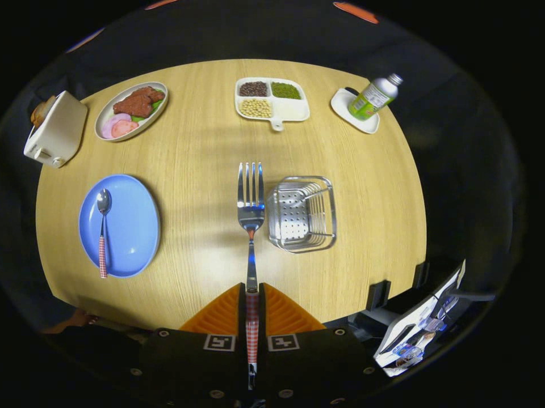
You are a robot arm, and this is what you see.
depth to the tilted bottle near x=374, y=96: 285 mm
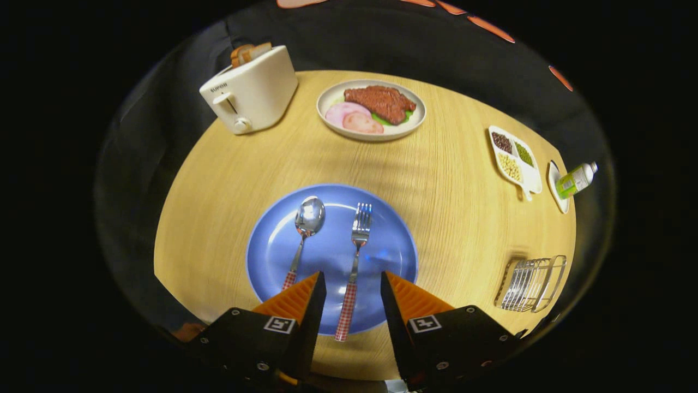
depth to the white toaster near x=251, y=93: 188 mm
